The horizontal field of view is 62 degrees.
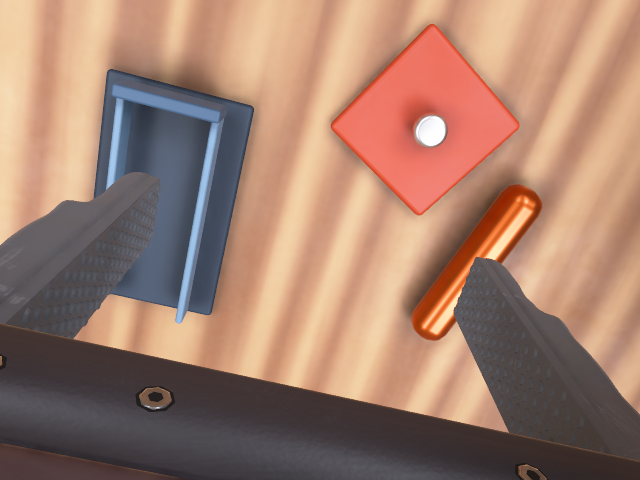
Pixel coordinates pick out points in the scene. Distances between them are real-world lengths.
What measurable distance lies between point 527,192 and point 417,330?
12.2cm

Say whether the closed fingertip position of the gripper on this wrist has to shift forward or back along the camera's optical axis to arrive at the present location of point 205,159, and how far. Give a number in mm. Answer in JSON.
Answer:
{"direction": "forward", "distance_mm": 142}

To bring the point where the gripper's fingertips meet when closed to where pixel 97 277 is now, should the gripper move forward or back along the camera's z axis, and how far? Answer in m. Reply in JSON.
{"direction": "back", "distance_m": 0.055}

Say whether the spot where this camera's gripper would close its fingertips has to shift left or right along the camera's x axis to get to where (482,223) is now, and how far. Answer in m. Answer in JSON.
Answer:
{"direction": "right", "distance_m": 0.113}

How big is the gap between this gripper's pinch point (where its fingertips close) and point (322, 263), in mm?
203

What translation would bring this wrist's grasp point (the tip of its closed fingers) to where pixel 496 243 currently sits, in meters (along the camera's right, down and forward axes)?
(0.120, -0.001, 0.167)

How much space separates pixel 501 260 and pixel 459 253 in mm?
28

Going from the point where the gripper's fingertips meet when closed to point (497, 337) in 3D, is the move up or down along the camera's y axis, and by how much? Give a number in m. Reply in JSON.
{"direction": "down", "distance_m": 0.026}

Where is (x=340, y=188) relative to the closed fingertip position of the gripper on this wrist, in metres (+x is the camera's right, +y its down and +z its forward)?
(0.016, -0.039, 0.181)

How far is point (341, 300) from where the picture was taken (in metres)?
0.400

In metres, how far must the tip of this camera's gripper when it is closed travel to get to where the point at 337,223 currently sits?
0.192

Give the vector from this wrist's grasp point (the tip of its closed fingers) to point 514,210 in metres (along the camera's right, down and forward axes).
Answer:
(0.129, -0.022, 0.160)

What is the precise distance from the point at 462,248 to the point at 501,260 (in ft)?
0.088

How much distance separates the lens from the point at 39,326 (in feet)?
0.336

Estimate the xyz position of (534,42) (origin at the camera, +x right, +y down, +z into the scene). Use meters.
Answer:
(0.135, -0.124, 0.332)

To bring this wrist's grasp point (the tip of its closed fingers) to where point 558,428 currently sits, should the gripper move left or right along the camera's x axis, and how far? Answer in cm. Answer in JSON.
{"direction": "right", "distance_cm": 5.4}

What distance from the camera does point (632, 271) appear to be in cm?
39.1

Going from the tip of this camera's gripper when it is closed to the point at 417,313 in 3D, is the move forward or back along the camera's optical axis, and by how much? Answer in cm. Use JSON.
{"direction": "forward", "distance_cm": 19.8}

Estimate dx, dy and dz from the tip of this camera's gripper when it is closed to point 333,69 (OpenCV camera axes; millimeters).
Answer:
(11, -112, 152)

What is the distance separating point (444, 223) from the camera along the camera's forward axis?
1.237ft
